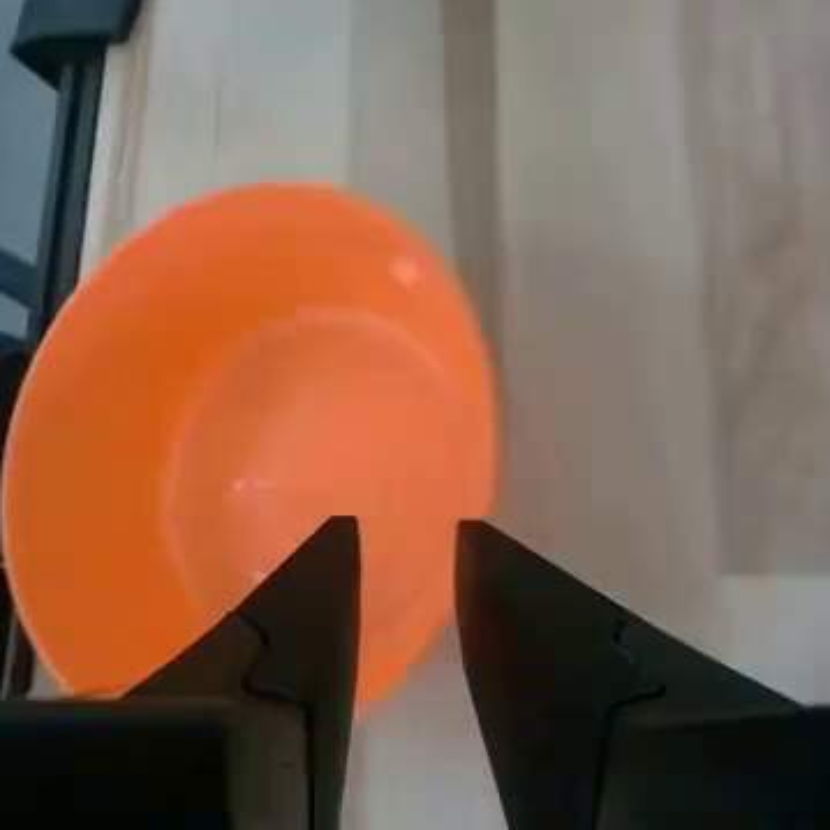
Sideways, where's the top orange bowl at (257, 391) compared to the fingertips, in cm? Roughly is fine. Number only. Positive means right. -3
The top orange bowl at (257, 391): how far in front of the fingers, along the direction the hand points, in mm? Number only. 84
